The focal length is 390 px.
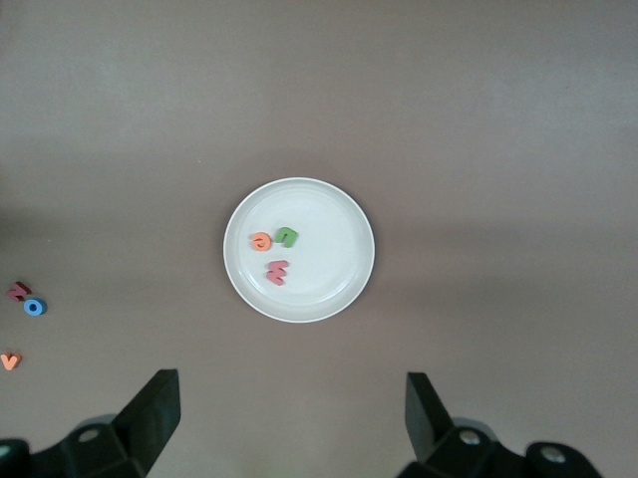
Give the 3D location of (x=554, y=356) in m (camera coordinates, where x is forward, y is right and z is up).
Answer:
(0.571, 0.348, -0.173)

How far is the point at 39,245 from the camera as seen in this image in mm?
527

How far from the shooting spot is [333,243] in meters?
0.524

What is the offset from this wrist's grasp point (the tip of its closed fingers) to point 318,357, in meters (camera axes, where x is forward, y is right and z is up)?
(0.406, 0.006, -0.112)

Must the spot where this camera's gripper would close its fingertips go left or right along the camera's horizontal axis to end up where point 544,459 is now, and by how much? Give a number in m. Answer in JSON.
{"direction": "right", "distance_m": 0.066}

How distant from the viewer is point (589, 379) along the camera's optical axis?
0.580 meters

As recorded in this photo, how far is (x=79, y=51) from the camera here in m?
0.470

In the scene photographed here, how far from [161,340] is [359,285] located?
0.984ft

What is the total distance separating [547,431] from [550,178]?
0.397m

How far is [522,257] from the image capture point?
53.6cm

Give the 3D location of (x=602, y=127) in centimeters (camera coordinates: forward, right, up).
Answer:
(49.7, 36.6, 14.7)

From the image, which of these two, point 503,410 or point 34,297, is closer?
point 34,297

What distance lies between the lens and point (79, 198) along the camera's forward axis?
1.680 feet

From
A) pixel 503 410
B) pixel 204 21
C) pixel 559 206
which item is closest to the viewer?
pixel 204 21

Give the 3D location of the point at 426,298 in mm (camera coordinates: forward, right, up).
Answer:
(549, 149, -82)

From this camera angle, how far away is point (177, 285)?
0.542 meters

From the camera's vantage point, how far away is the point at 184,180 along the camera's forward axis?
508 mm

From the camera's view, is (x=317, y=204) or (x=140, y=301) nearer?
(x=317, y=204)

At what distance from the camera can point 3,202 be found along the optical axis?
0.512m

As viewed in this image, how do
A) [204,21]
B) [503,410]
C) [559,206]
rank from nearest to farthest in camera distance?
1. [204,21]
2. [559,206]
3. [503,410]

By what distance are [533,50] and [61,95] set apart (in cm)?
59.4

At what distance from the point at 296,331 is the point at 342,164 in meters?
0.245

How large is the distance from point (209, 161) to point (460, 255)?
361 millimetres

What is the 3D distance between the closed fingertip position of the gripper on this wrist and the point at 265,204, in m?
0.365

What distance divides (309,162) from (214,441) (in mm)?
457

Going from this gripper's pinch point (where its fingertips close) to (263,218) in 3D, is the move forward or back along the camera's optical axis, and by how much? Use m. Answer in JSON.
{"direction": "forward", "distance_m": 0.349}

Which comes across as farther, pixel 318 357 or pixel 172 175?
pixel 318 357
